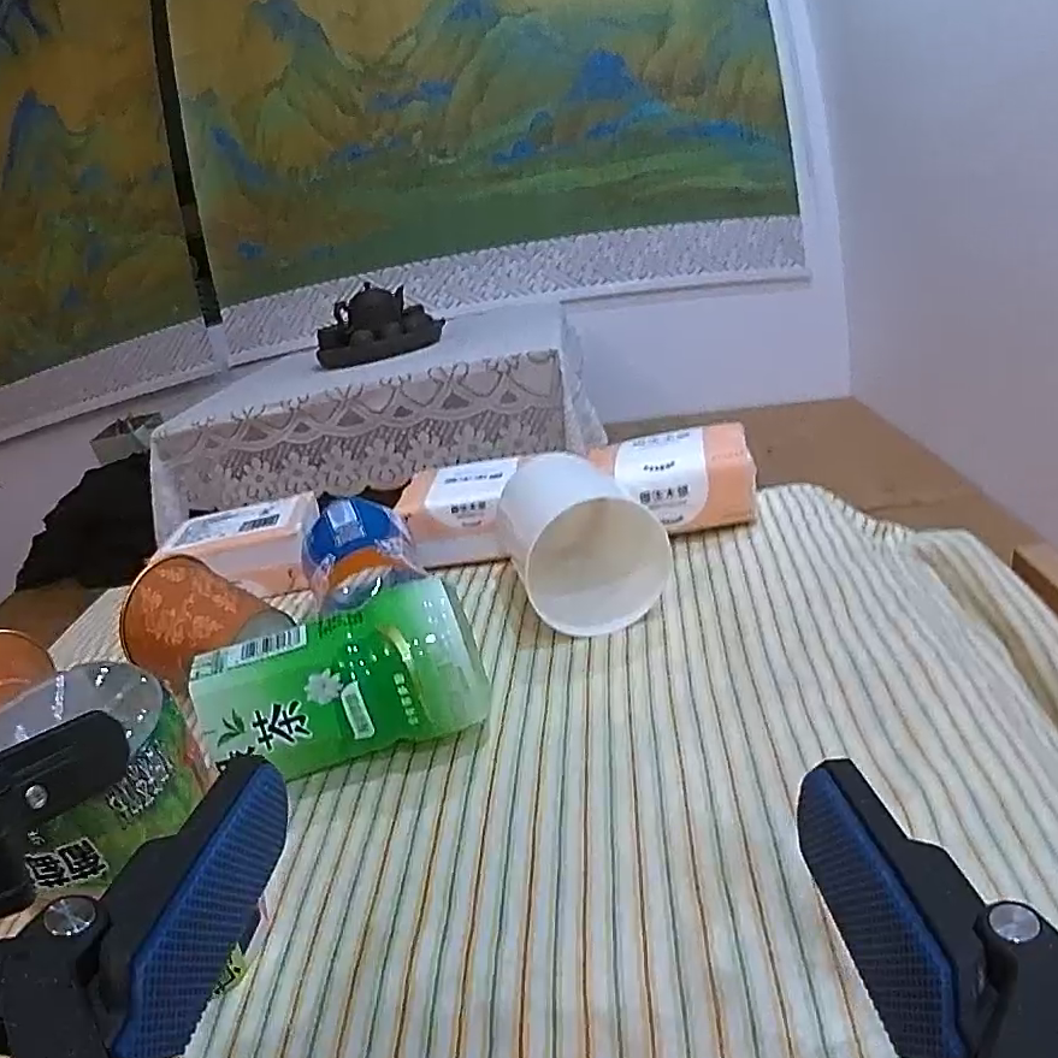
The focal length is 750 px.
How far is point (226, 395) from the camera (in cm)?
132.7
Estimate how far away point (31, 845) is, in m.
0.153
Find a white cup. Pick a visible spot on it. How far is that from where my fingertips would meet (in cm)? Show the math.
Where the fingertips would meet: at (545, 764), depth ≈ 12.9 cm
White cup: at (592, 556), depth ≈ 36.3 cm
Ahead = object depth − fingertip depth = 36.3 − 12.9 = 23.4 cm
Right of the fingertips ≈ 2.5 cm
Down from the fingertips ≈ -3.8 cm
Total distance = √(ahead² + right² + down²) = √(23.4² + 2.5² + (-3.8)²) = 23.8 cm
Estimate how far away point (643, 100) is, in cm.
149.8
